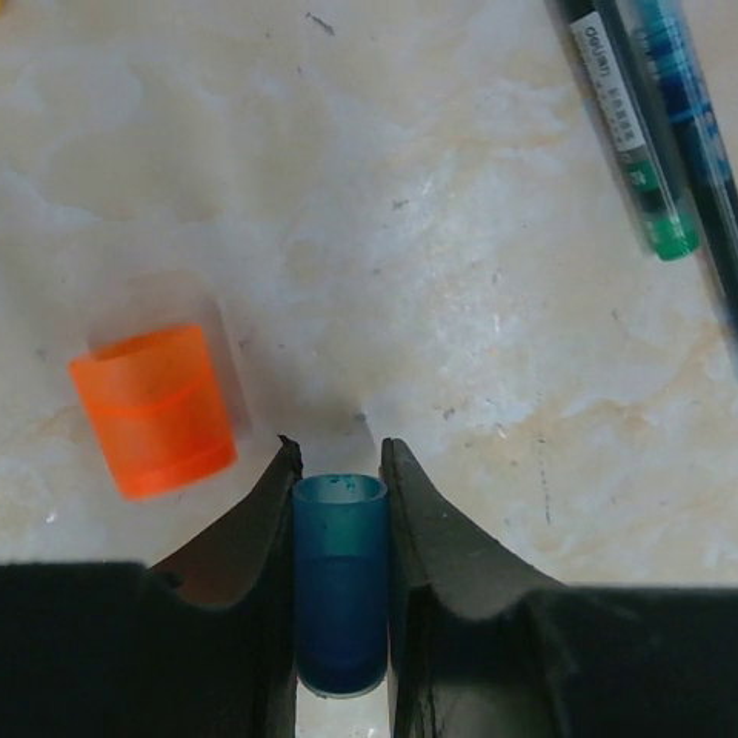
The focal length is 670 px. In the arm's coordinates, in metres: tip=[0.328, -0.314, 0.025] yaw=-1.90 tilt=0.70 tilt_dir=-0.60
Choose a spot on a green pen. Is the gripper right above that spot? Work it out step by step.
Green pen: at (632, 108)
Where the gripper would land: (340, 444)
Gap right in the image ≈ 0.062 m
Gap up in the image ≈ 0.076 m
Image right, in the arm's axes = (cos(yaw), sin(yaw)) = (cos(-1.90), sin(-1.90)) = (-0.323, -0.946)
Image up, in the arm's axes = (-sin(yaw), cos(yaw)) = (0.946, -0.323)
Move = gap right * image right + gap up * image up = 0.062 * (-0.323, -0.946) + 0.076 * (0.946, -0.323) = (0.052, -0.083) m
Target = tip + move = (0.328, -0.314) + (0.052, -0.083) = (0.380, -0.397) m
Length of the move = sqrt(0.052^2 + (-0.083)^2) = 0.098 m
Lined up (within 0.02 m)? 0.098 >= 0.02, so no
